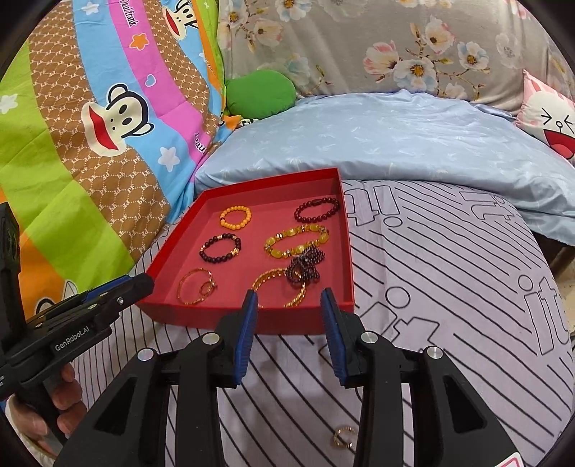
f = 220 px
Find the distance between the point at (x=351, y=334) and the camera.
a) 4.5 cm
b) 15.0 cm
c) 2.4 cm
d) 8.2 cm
d) 8.2 cm
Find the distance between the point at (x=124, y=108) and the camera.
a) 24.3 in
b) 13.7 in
b) 13.7 in
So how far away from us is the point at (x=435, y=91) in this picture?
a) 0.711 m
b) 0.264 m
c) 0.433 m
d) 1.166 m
a) 0.711 m
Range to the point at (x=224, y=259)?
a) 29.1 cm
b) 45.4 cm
a) 29.1 cm
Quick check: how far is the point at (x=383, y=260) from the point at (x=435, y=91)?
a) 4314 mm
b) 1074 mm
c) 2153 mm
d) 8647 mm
b) 1074 mm
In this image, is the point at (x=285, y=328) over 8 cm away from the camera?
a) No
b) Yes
b) Yes
